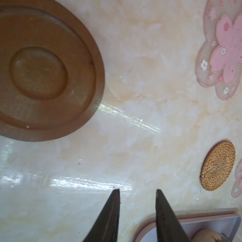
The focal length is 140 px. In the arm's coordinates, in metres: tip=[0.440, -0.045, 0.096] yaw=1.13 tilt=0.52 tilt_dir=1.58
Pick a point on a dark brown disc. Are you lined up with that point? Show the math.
Dark brown disc: at (23, 69)
Spot straight below the gripper: (105, 147)
Error right in the image ≈ -0.064 m
Error up in the image ≈ 0.082 m
Image right, in the arm's axes = (cos(yaw), sin(yaw)) = (cos(1.13), sin(1.13)) = (0.427, 0.904)
Image up, in the arm's axes = (-sin(yaw), cos(yaw)) = (-0.904, 0.427)
Move = error right × image right + error up × image up = -0.064 × (0.427, 0.904) + 0.082 × (-0.904, 0.427) = (-0.101, -0.023) m
Goal = tip + move = (0.440, -0.045) + (-0.101, -0.023) = (0.339, -0.068) m
Distance to move = √((-0.101)² + (-0.023)²) = 0.104 m
Lined up (within 0.02 m)? 0.104 ≥ 0.02, so no
